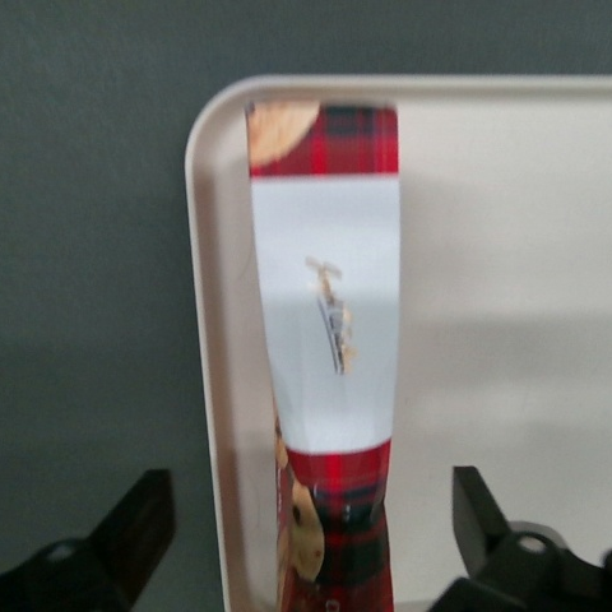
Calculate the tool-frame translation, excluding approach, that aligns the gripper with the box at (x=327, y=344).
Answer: right: 0.3 inches; up: 1.9 inches
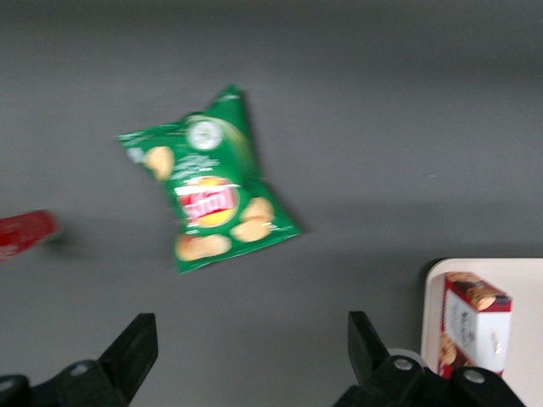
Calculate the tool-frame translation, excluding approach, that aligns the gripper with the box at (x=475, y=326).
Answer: right: 9.3 inches; down: 4.3 inches
